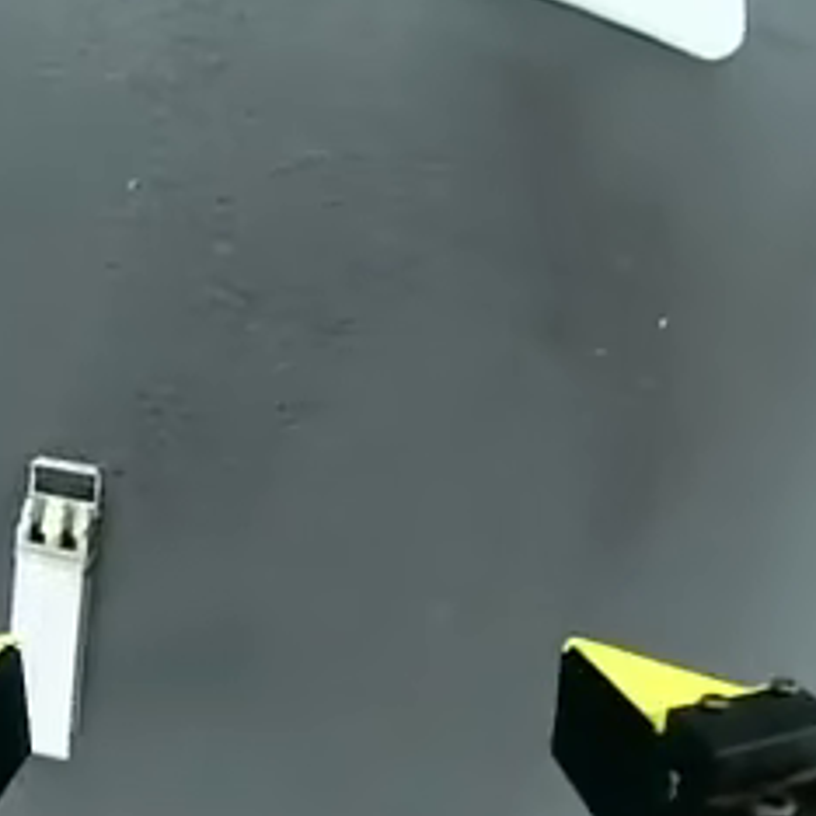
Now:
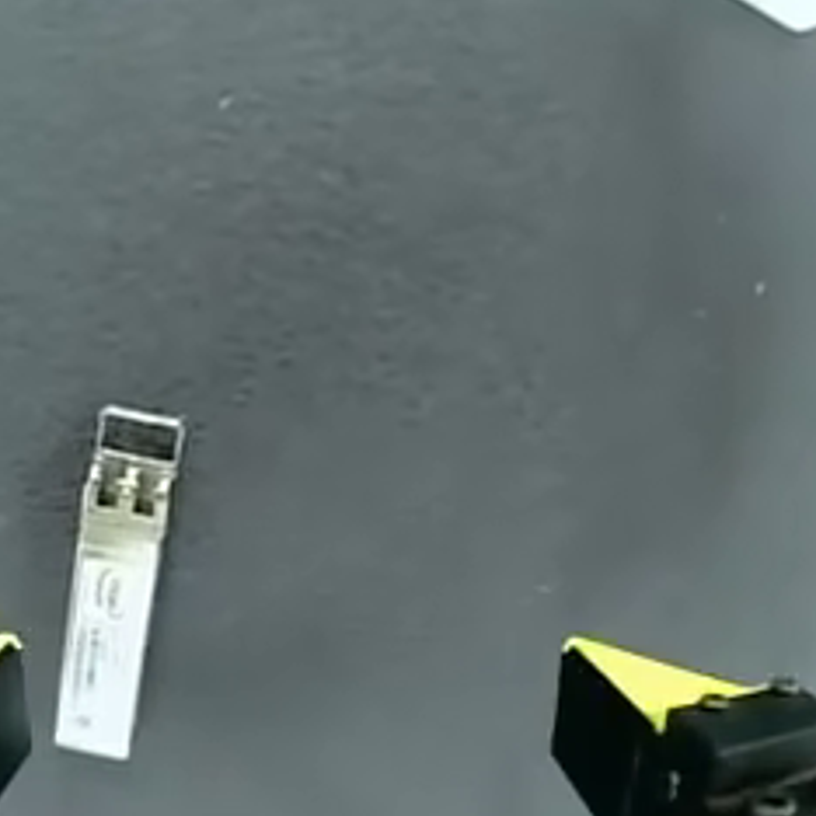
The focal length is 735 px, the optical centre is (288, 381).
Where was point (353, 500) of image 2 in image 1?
[267, 523]
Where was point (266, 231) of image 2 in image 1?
[182, 286]
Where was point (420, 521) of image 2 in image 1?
[330, 541]
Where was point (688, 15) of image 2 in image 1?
[590, 53]
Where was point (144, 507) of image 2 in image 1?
[70, 543]
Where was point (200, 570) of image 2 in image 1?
[132, 595]
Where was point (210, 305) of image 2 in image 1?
[135, 353]
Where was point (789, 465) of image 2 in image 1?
[708, 482]
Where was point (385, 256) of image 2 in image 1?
[289, 303]
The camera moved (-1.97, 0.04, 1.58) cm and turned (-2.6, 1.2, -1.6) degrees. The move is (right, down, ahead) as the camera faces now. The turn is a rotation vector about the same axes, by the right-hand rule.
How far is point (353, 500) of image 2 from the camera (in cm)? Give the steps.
In image 1: (267, 523)
Lens distortion: small
Without the rotation = (267, 523) rotated by (2.6, -1.2, 1.6) degrees = (248, 488)
Disparity in x = 248 - 353 = -105 px
Pixels from centre = 248 - 288 = -40 px
Depth = (focal length * move right - pixels from centre * move ahead) / disparity = (735 * (-1.97) - (-40) * 1.58) / (-105) = (-1447.95 - (-63.2)) / (-105) = -1384.75 / (-105) = 13.2 cm
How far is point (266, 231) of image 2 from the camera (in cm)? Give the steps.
In image 1: (182, 286)
Lens distortion: small
Without the rotation = (182, 286) rotated by (2.6, -1.2, 1.6) degrees = (169, 248)
Disparity in x = 169 - 266 = -97 px
Pixels from centre = 169 - 288 = -119 px
Depth = (focal length * move right - pixels from centre * move ahead) / disparity = (735 * (-1.97) - (-119) * 1.58) / (-97) = (-1447.95 - (-188.02)) / (-97) = -1259.93 / (-97) = 13.0 cm
